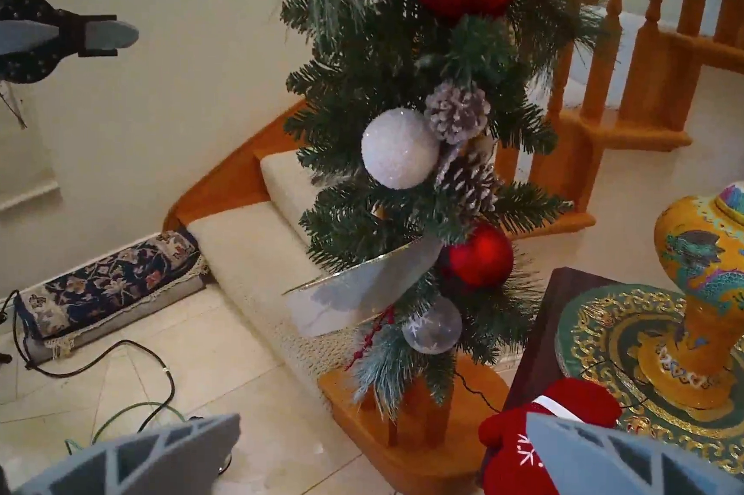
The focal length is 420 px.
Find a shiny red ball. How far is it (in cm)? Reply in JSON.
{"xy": [481, 261], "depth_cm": 43.3}
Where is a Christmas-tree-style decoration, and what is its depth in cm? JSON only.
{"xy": [428, 14], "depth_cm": 29.1}
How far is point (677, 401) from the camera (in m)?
0.343
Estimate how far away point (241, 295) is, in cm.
139.5
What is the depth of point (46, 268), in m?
1.415
